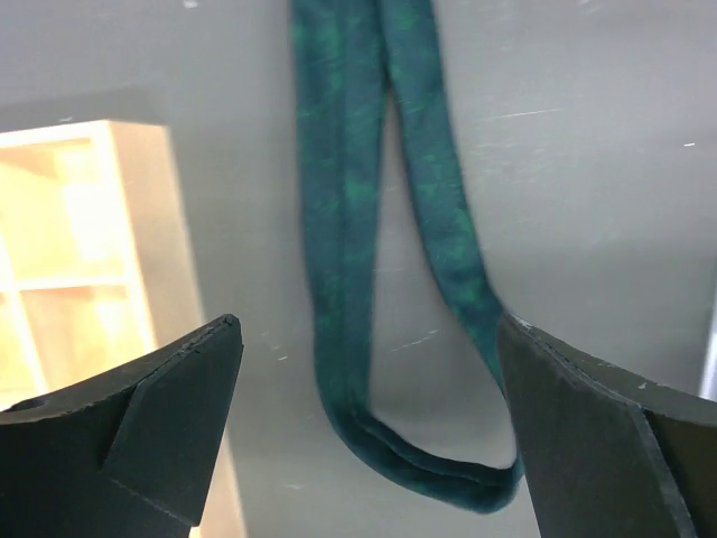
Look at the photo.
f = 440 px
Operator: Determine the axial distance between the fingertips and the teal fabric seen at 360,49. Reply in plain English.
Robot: Measured along the approach axis, the fingertips are short of the teal fabric seen at 360,49 by 15.5 cm.
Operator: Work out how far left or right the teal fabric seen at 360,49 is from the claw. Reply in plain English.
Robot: The sideways correction needed to align the end effector with the teal fabric seen at 360,49 is 0.5 cm left.
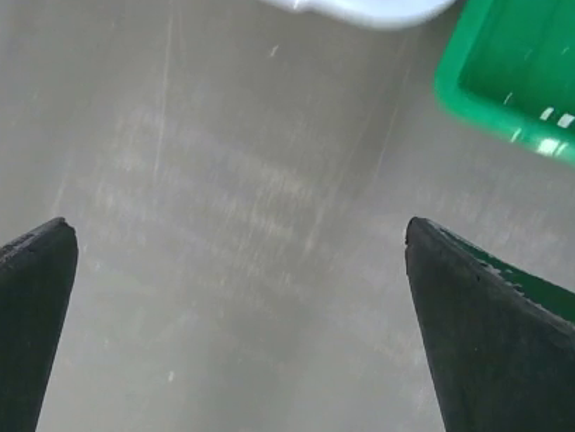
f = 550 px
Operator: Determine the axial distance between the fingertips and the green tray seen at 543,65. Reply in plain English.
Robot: Measured along the approach axis, the fingertips are short of the green tray seen at 543,65 by 15.8 cm.
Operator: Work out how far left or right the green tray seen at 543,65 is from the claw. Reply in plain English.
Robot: The sideways correction needed to align the end effector with the green tray seen at 543,65 is 16.9 cm right.
